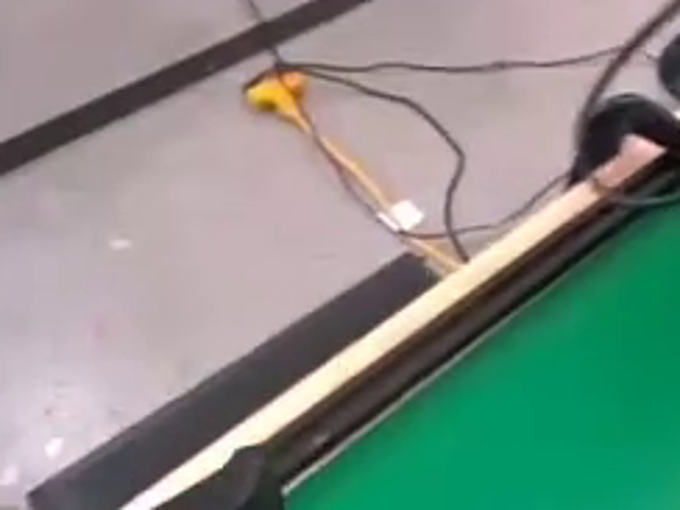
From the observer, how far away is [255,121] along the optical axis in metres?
1.789

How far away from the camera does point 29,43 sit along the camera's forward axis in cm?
190.3

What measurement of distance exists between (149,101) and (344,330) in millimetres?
1038

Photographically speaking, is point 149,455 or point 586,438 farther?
point 149,455

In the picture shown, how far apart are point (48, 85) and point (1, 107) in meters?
0.098

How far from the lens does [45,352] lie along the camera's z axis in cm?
147.2

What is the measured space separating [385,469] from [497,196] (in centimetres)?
126.5

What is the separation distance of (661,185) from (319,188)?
1.143 m

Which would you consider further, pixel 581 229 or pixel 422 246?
pixel 422 246

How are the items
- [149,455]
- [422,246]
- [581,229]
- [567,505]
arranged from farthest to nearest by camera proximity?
[422,246] > [149,455] > [581,229] > [567,505]

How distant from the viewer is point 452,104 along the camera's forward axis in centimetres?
183.2

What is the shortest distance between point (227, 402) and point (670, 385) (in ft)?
1.585

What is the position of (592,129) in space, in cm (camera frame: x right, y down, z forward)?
(17.4, -8.6, 61.3)

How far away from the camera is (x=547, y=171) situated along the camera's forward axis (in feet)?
5.650

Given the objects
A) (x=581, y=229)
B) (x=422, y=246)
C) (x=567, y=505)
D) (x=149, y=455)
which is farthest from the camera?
(x=422, y=246)

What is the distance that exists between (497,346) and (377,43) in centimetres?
151.2

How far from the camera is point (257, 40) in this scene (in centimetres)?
193.1

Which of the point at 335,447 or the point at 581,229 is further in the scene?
the point at 581,229

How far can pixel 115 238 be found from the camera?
161.4 cm

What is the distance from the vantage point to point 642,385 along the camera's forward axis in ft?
1.619

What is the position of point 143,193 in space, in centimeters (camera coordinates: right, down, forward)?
(-34.1, -10.4, 167.3)

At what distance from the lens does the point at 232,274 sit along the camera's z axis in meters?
1.564

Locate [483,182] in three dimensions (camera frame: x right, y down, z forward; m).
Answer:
(0.275, -0.135, 1.704)
